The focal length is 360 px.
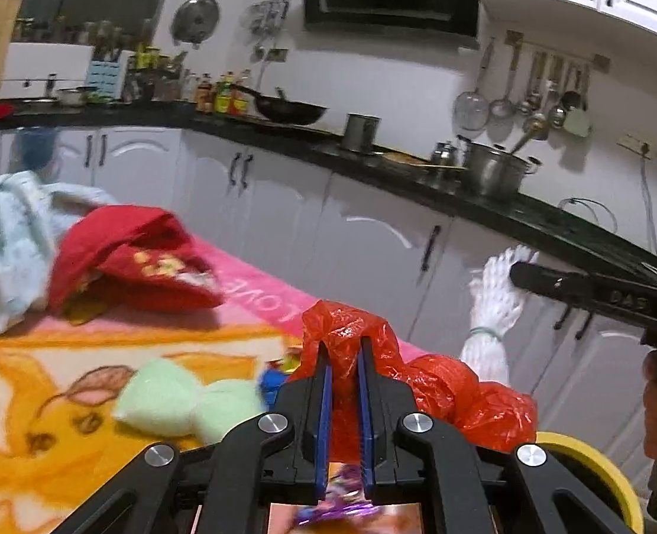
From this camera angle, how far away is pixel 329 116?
1646mm

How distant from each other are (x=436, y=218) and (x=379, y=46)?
3.401 feet

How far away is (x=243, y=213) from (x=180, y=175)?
449 millimetres

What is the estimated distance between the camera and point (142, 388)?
0.279 m

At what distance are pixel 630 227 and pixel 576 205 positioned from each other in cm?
26.5

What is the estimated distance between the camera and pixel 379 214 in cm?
100.0

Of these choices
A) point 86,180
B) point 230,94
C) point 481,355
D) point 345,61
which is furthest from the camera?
point 230,94

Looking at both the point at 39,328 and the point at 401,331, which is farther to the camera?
the point at 401,331

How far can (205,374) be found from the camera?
36.1 cm

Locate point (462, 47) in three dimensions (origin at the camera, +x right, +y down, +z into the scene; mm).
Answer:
(545, -906, 1231)

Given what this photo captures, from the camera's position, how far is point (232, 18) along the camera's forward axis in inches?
72.33

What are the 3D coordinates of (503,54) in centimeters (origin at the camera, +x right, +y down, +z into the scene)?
(68.7, -84.8, 114.4)

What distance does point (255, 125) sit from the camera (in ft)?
4.173

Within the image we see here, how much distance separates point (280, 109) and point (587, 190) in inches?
47.99

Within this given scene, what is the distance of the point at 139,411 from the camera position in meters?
0.260

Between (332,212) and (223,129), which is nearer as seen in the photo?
(332,212)

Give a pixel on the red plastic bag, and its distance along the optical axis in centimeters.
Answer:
(435, 394), 12.6 centimeters

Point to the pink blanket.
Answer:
(15, 471)

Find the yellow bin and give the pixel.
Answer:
[595,458]

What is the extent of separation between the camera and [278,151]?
1165 mm
